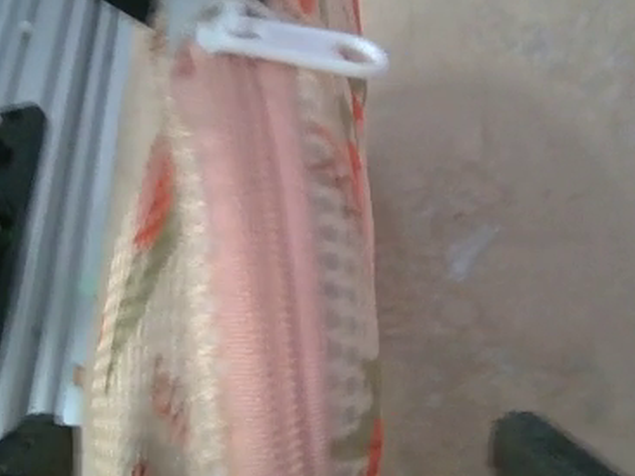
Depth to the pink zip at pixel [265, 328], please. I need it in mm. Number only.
67
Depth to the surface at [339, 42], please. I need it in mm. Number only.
81
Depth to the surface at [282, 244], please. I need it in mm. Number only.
70
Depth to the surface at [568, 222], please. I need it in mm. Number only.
313
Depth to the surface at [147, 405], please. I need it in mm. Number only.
86
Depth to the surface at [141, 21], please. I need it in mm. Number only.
103
